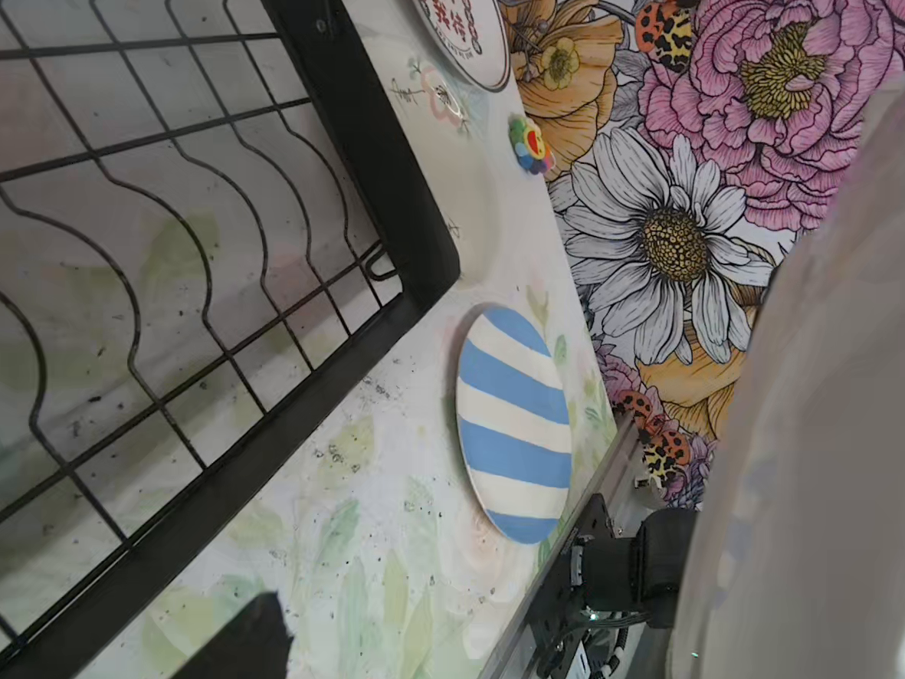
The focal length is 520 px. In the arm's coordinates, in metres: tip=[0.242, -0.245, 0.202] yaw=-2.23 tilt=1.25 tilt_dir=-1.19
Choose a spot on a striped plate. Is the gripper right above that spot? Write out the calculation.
Striped plate: pixel (509, 389)
Where the gripper would land: (62, 631)
Offset right in the picture ~ 0.294 m
Offset up in the picture ~ 0.184 m
Picture right, in the arm's axes = (cos(yaw), sin(yaw)) = (cos(-2.23), sin(-2.23)) = (-0.612, -0.790)
Picture up, in the arm's axes = (-sin(yaw), cos(yaw)) = (0.790, -0.612)
Move = offset right * picture right + offset up * picture up = 0.294 * (-0.612, -0.790) + 0.184 * (0.790, -0.612) = (-0.035, -0.345) m
Target = tip + move = (0.242, -0.245) + (-0.035, -0.345) = (0.207, -0.590) m
Length of the move = sqrt((-0.035)**2 + (-0.345)**2) = 0.347 m
Lined up (within 0.02 m)? 0.347 >= 0.02, so no
